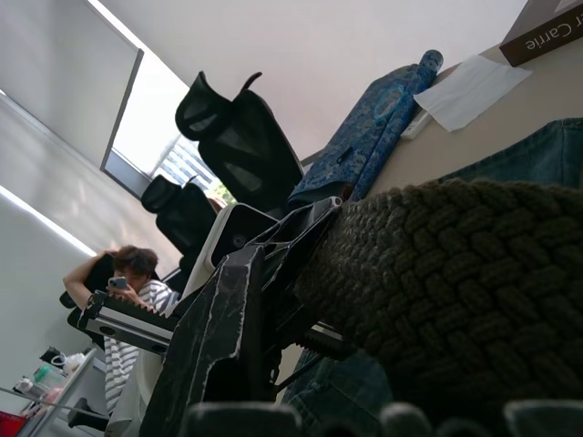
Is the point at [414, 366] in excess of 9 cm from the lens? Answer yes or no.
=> No.
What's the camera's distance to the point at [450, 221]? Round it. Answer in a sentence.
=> Its depth is about 6 cm.
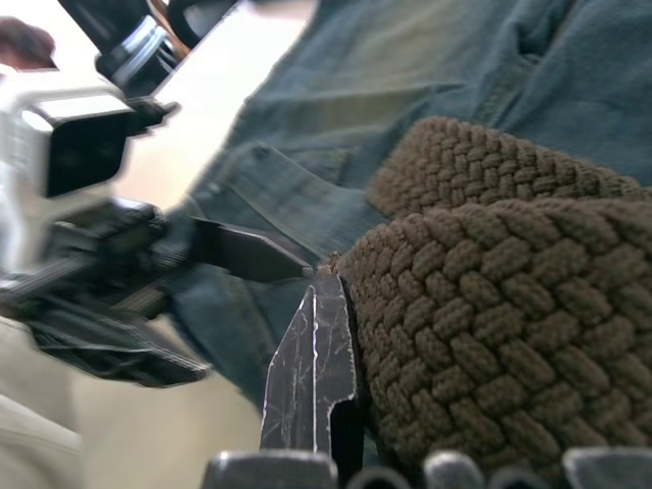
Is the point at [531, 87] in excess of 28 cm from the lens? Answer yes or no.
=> No.
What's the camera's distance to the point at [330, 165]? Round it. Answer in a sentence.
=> Its depth is about 28 cm.
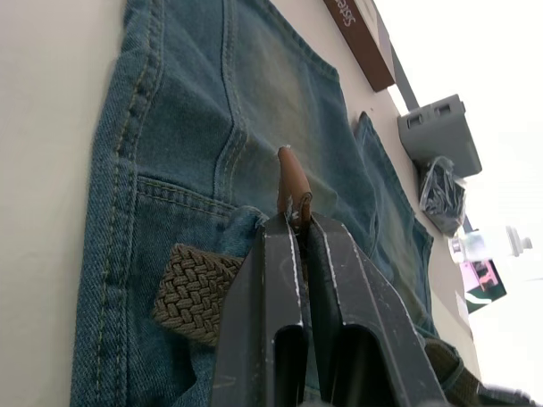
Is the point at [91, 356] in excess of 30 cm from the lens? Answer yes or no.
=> No.
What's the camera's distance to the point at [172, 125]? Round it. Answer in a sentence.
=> Its depth is about 18 cm.
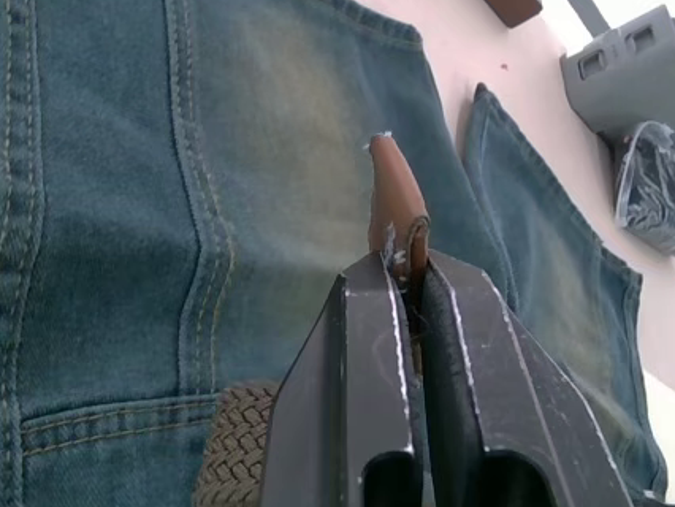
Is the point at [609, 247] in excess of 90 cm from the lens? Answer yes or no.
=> No.
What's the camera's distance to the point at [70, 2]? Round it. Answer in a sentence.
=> Its depth is about 22 cm.
